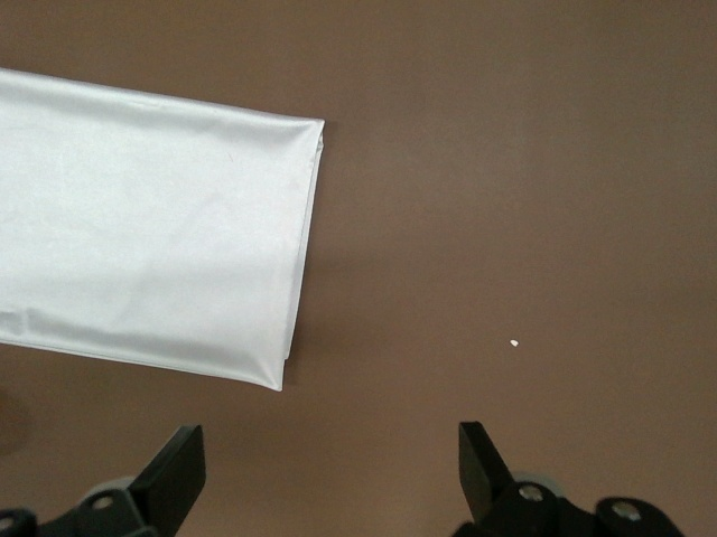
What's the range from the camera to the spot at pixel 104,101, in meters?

Roughly 0.536 m

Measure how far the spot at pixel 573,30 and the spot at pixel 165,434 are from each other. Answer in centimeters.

Roughly 74.7 cm

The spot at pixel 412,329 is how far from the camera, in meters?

Roughly 0.574 m

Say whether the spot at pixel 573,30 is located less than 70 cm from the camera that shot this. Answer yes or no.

Yes

